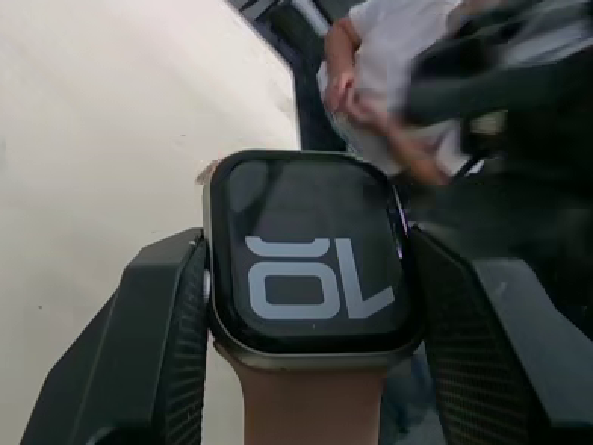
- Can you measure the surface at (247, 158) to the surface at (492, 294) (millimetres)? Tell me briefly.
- Taking depth into account, the surface at (247, 158) and the surface at (492, 294) are 53mm apart.
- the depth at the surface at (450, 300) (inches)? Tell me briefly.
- Measured from the camera, the surface at (450, 300) is 3in away.
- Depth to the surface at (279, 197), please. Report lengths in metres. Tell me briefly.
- In camera coordinates, the surface at (279, 197) has a depth of 0.11m.
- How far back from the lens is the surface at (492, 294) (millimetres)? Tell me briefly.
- The surface at (492, 294) is at a depth of 74mm.
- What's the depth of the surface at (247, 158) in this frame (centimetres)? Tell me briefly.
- The camera is separated from the surface at (247, 158) by 11cm.
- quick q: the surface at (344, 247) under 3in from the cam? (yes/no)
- No.
